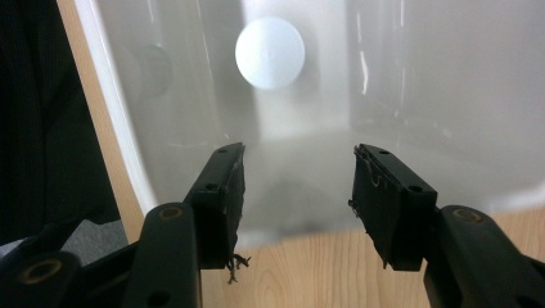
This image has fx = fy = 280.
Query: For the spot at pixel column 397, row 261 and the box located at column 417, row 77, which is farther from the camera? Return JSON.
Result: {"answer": "box located at column 417, row 77"}
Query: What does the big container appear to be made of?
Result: It appears to be made of smooth, shiny plastic.
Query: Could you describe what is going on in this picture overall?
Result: A pair of black gripper fingers is held open over a shiny white container on a pale tabletop. A round white object sits inside the container, and something dark is visible off to the left.
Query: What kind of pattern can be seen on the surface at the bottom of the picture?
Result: It has a light wood-grain pattern.
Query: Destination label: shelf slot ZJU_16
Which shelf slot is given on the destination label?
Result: The label gives shelf slot ZJU_16.
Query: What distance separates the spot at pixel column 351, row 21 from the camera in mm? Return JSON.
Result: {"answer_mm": 208}
